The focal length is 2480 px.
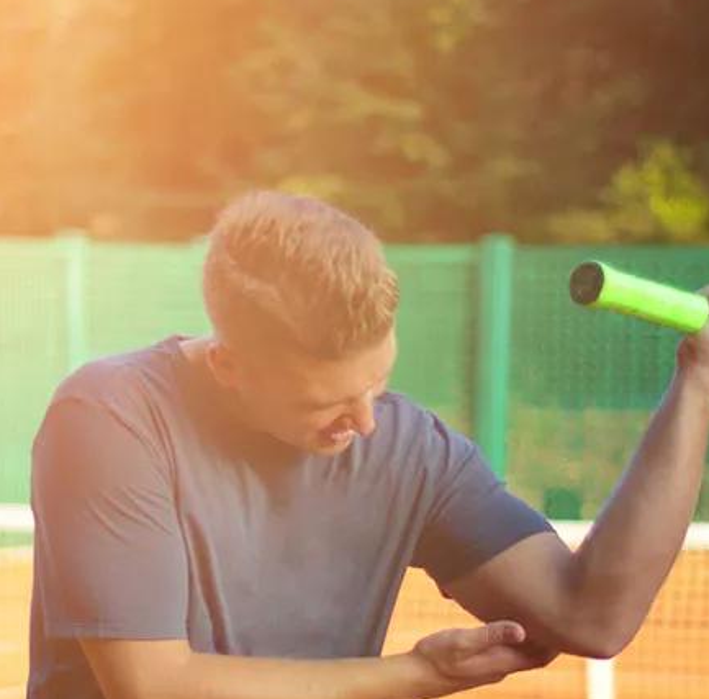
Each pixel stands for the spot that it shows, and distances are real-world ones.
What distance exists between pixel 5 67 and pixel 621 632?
90.3 feet

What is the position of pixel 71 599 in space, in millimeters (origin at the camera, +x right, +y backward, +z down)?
(-323, -2810, 286)

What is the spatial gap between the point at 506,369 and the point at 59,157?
16.0m

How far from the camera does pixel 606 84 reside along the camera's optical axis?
108 ft

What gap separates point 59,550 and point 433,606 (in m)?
14.2

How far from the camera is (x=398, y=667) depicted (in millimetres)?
2891

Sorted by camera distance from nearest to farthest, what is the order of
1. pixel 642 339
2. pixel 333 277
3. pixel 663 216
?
pixel 333 277 → pixel 642 339 → pixel 663 216

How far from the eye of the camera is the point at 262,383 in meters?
2.79

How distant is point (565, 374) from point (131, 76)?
2094 cm

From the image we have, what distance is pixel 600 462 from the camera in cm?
2106

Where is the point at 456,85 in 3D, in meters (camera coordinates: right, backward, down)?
(1.35, -33.25, -3.51)

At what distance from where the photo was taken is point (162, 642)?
2791mm

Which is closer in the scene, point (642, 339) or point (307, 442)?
point (307, 442)

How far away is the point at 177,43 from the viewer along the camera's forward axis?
1603 inches

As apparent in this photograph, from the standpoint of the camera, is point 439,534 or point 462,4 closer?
point 439,534

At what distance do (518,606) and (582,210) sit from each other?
28.7m

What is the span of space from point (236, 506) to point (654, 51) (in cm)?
3010

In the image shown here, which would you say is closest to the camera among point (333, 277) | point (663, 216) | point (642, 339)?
point (333, 277)

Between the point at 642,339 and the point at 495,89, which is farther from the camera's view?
the point at 495,89

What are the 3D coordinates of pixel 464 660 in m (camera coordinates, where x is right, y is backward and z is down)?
(0.13, -2.91, 0.37)

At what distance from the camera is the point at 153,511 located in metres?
2.82

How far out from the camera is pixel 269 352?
2757mm

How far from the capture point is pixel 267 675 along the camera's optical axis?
2843 millimetres
